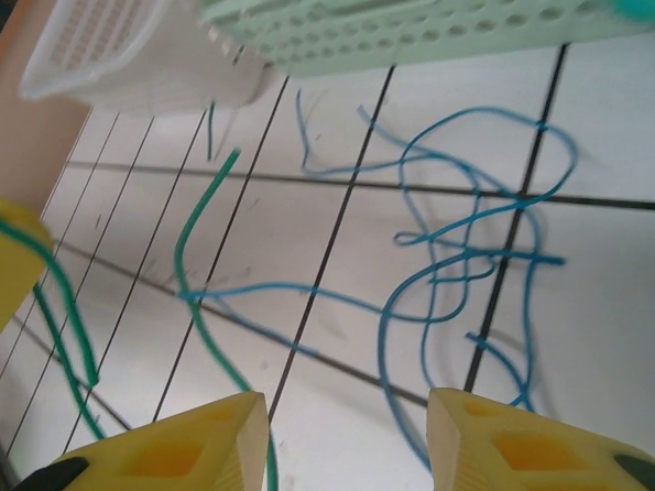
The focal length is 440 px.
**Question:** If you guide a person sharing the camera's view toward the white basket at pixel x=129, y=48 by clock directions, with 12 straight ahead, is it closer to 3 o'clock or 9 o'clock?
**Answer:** 9 o'clock

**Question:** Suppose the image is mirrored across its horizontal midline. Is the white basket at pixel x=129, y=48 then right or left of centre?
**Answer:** Left

